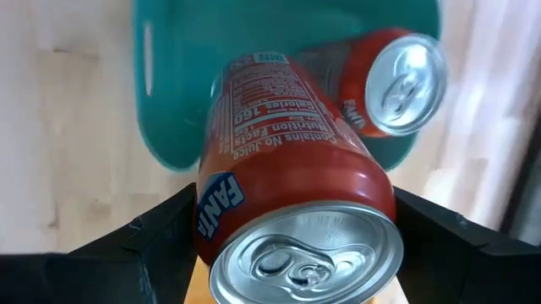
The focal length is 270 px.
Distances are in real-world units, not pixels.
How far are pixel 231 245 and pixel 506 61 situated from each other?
0.40 meters

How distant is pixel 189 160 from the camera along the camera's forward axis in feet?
0.65

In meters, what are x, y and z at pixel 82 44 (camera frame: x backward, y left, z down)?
(-0.218, 0.150, -0.086)

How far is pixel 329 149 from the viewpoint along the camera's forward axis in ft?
0.24

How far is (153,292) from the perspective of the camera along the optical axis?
0.07 metres

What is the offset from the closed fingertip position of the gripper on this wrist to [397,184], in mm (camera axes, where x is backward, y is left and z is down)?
(-225, -145, 21)

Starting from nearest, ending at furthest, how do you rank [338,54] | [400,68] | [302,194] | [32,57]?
[302,194], [400,68], [338,54], [32,57]

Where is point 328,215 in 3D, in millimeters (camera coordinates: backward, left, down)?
(-71, -15, 16)

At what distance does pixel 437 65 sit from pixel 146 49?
0.696 feet

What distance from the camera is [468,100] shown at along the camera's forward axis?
32.4cm

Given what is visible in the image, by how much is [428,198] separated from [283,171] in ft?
1.16

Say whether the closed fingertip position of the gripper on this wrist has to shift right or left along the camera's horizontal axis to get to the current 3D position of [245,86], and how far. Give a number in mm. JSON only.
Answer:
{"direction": "left", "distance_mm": 20}

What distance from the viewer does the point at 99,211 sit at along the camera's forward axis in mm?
259

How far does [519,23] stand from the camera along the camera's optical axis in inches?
12.19

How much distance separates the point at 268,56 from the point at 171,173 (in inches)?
6.76

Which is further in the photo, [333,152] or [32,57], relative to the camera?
[32,57]

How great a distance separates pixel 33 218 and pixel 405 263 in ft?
1.00

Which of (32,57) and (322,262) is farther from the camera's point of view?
(32,57)

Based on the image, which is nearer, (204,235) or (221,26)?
(204,235)

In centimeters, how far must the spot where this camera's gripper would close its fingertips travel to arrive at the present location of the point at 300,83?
4.7

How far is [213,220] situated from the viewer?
0.07 metres

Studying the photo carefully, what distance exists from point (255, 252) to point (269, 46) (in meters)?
0.21

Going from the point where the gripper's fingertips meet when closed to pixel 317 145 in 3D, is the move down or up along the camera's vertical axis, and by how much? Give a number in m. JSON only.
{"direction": "up", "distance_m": 0.020}

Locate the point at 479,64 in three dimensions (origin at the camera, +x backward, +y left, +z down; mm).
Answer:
(-313, -241, -100)

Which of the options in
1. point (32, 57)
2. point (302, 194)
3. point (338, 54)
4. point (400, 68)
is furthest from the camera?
point (32, 57)

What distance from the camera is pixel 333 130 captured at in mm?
84

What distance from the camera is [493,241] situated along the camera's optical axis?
0.06m
